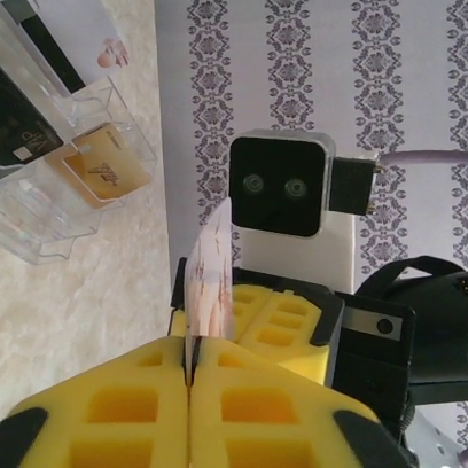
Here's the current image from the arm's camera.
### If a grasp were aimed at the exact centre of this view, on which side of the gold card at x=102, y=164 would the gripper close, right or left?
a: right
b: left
a

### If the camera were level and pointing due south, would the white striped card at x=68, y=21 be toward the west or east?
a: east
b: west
a

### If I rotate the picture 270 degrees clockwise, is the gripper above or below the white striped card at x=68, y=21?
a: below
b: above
b

